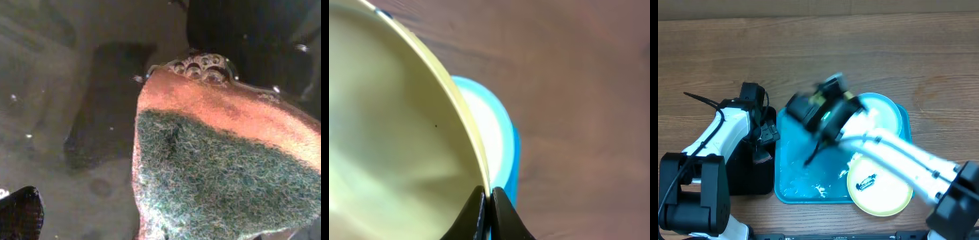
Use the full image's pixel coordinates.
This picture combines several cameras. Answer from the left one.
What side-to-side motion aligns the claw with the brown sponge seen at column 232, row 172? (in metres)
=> 0.012 metres right
